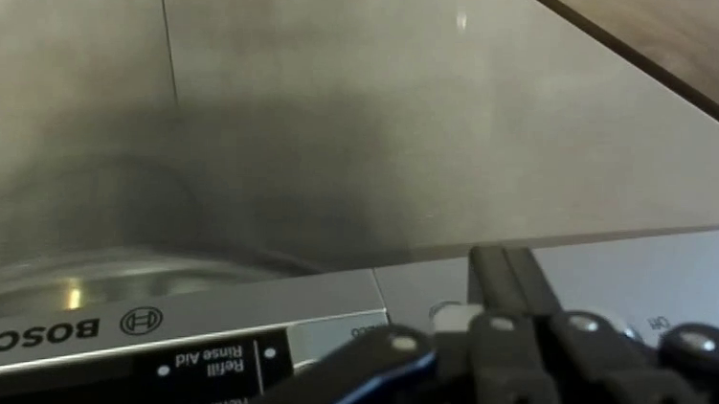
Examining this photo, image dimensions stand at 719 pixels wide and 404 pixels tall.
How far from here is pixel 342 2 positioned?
546 mm

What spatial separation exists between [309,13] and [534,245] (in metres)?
0.314

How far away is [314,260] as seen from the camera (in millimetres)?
257

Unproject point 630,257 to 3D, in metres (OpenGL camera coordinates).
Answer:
(0.092, -0.019, -0.237)

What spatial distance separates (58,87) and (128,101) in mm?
51

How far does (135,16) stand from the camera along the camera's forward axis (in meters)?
0.517

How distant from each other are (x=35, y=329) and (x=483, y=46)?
1.106ft

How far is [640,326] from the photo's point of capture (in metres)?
0.209

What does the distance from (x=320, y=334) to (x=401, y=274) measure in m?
0.036

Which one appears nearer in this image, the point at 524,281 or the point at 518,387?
the point at 518,387

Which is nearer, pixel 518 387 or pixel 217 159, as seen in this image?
pixel 518 387

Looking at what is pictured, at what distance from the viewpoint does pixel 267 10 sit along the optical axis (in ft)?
1.732

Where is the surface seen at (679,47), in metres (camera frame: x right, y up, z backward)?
(0.207, 0.100, -0.449)

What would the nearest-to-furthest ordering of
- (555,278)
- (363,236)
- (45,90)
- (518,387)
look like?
(518,387) < (555,278) < (363,236) < (45,90)

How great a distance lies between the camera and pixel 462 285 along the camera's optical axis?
0.219m

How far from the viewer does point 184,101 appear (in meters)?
0.386

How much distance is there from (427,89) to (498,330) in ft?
0.931

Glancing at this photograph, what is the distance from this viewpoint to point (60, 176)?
314mm

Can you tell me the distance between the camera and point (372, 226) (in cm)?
27.7

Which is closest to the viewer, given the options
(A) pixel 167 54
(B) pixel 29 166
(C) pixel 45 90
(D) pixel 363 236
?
(D) pixel 363 236

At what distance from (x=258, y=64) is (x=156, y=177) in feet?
0.461

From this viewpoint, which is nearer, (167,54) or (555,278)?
(555,278)

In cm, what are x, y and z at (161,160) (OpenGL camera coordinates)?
(-9.1, 1.9, -32.7)
